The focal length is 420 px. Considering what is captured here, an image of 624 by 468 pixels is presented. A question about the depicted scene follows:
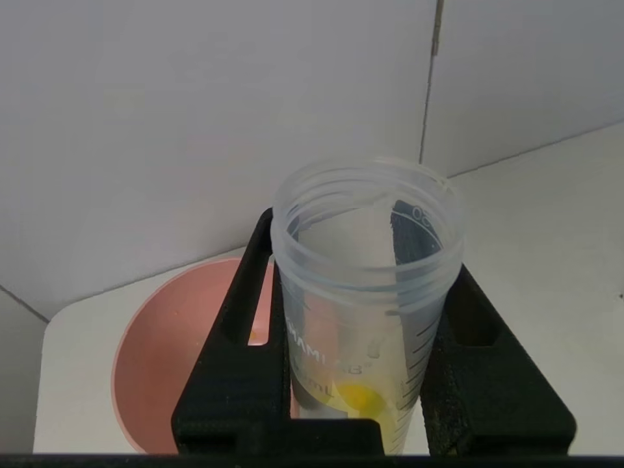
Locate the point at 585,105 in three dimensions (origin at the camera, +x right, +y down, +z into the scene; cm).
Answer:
(28.5, -13.4, 43.6)

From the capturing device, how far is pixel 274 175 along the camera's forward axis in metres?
0.369

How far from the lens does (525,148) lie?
46.0 cm

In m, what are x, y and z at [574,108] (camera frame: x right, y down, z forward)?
(0.273, -0.130, 0.434)

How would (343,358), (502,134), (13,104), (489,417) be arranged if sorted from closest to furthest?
(489,417) → (343,358) → (13,104) → (502,134)

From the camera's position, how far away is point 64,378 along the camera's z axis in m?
0.363

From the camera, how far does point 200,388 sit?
69 millimetres

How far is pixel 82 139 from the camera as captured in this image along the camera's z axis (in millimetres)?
285

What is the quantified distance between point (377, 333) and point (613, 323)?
358 millimetres

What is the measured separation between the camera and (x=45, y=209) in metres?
0.317

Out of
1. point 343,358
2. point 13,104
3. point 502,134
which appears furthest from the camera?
point 502,134

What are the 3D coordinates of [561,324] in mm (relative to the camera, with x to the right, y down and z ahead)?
(208, 76, 350)

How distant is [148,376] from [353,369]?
26.4 centimetres

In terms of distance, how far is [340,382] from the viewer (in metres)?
0.088

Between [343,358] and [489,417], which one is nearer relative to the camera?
[489,417]

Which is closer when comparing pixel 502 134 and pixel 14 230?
pixel 14 230

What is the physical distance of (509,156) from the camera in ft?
1.511

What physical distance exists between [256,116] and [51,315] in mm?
292

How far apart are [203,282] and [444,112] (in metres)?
0.258

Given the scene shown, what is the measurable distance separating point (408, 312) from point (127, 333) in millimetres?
266

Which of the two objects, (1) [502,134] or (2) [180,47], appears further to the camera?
(1) [502,134]

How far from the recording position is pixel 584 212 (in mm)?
411

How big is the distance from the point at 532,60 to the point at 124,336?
15.81 inches
